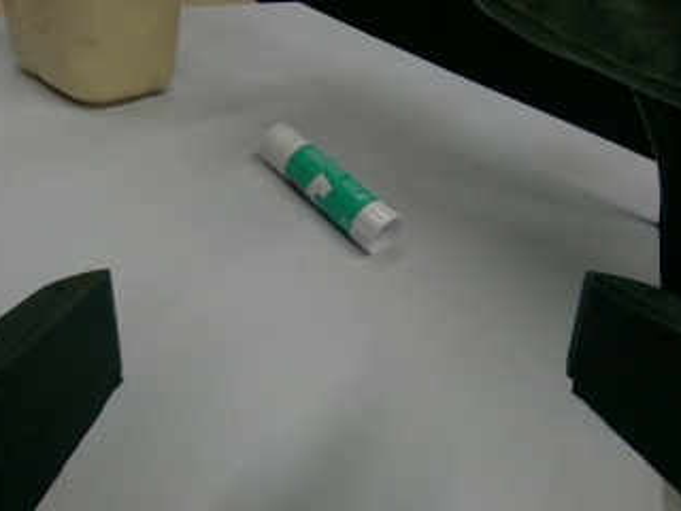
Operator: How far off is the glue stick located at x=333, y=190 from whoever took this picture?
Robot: about 24.8 cm
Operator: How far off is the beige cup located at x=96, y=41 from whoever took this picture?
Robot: about 25.8 cm
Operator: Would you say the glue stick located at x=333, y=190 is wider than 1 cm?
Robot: yes
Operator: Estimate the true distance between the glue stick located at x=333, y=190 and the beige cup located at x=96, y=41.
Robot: about 15.7 cm
